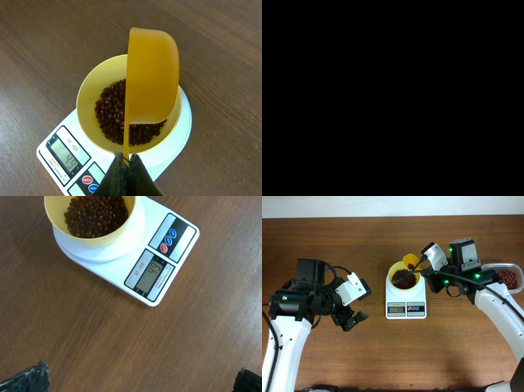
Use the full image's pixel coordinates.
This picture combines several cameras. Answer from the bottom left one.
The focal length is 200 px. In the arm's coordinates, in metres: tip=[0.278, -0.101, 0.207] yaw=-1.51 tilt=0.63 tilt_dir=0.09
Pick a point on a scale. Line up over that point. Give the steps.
Scale: at (159, 266)
Spot straight below the gripper: (146, 354)
Error right in the picture ≈ 0.019 m
Error up in the picture ≈ 0.135 m
Picture right, in the arm's axes = (cos(yaw), sin(yaw)) = (cos(-1.51), sin(-1.51)) = (0.061, -0.998)
Picture up, in the arm's axes = (-sin(yaw), cos(yaw)) = (0.998, 0.061)
Move = error right × picture right + error up × picture up = 0.019 × (0.061, -0.998) + 0.135 × (0.998, 0.061) = (0.136, -0.011) m
Goal = tip + move = (0.278, -0.101) + (0.136, -0.011) = (0.414, -0.112) m
Length of the move = √(0.136² + (-0.011)²) = 0.136 m
Lined up before the move (within 0.02 m)? 0.136 ≥ 0.02, so no
